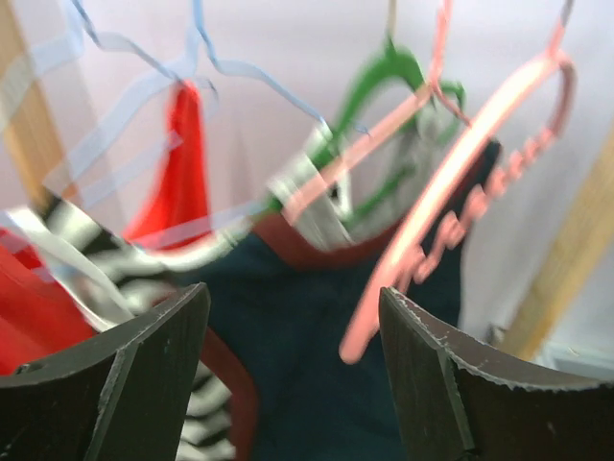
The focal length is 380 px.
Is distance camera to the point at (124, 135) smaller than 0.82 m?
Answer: Yes
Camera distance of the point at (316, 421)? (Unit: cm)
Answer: 34.2 cm
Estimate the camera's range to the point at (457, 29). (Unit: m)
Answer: 0.441 m
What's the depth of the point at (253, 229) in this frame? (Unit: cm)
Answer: 19.8 cm
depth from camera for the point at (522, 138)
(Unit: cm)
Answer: 49.6 cm
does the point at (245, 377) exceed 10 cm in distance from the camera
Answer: Yes
